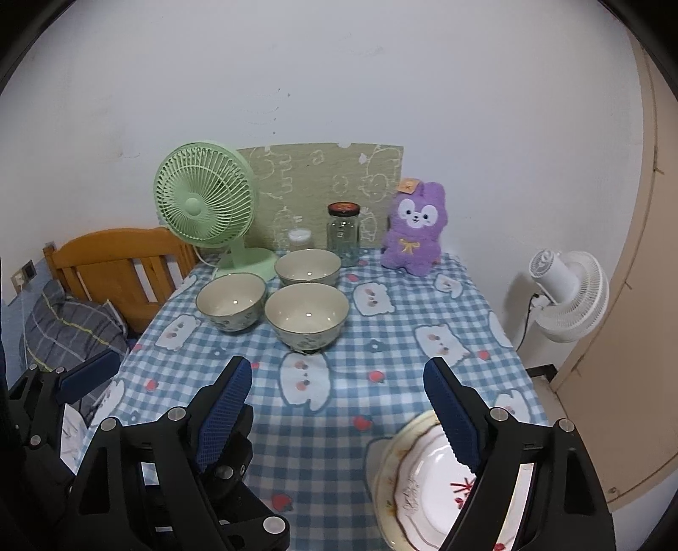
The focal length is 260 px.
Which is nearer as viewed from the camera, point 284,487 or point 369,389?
point 284,487

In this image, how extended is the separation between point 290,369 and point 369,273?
31.2cm

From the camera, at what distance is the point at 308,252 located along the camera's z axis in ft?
1.776

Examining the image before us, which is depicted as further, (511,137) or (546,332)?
(546,332)

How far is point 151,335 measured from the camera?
1.375ft

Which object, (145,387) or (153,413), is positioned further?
(145,387)

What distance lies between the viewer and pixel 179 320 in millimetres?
458

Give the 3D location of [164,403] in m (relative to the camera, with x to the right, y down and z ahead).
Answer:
(-0.258, 0.169, 0.302)

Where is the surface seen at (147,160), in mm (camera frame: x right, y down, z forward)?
(-535, -367, 523)

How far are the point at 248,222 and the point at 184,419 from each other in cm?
43.7

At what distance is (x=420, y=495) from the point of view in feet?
0.631

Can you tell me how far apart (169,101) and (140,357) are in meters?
0.620

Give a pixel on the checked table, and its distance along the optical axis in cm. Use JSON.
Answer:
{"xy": [382, 339], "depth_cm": 42.8}

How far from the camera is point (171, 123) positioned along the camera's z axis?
47.5 centimetres

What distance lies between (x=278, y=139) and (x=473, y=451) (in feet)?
2.128

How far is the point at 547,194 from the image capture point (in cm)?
56.2

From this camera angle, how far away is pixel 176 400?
311 mm

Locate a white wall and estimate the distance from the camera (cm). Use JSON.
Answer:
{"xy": [339, 85], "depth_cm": 45.5}

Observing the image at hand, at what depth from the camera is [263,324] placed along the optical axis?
45.6cm

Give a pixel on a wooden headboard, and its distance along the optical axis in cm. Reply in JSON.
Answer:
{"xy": [119, 263], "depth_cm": 67.9}
